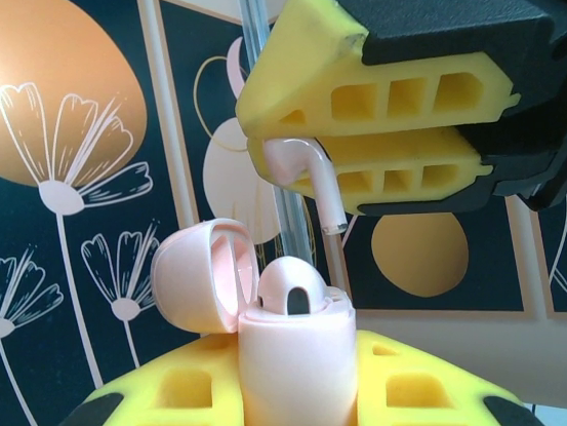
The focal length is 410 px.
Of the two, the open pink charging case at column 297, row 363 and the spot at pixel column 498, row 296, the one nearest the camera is the open pink charging case at column 297, row 363.
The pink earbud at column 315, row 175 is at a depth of 100 mm.
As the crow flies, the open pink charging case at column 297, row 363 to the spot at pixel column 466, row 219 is 682 mm.
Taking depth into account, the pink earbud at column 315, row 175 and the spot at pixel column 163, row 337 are 573 mm apart.
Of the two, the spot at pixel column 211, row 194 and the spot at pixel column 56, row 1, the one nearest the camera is the spot at pixel column 56, row 1.
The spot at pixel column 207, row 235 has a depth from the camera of 73 mm.
